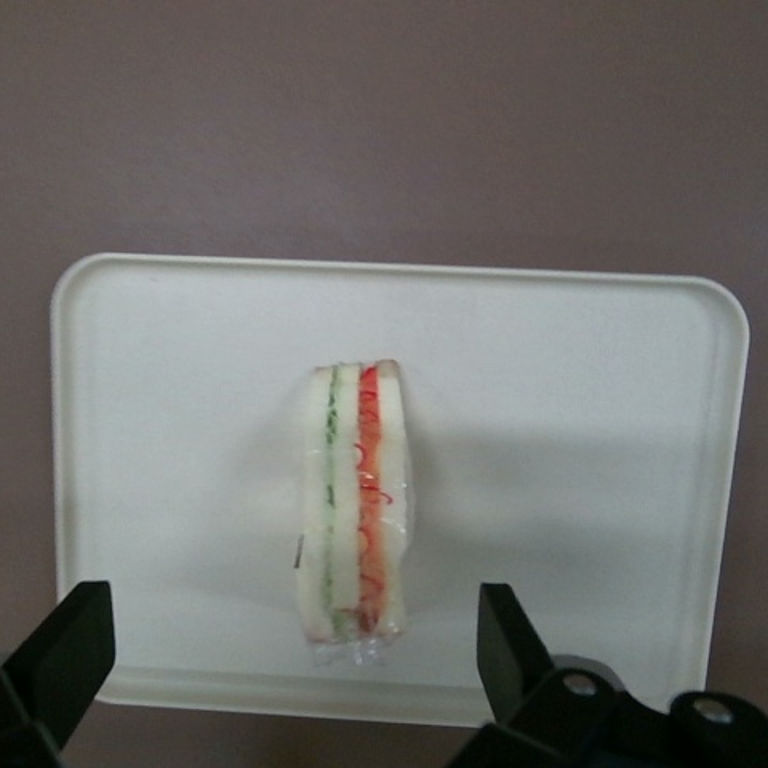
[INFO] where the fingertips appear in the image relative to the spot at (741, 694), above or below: above
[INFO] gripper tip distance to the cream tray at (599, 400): 24.1 cm
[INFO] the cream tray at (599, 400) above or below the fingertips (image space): above
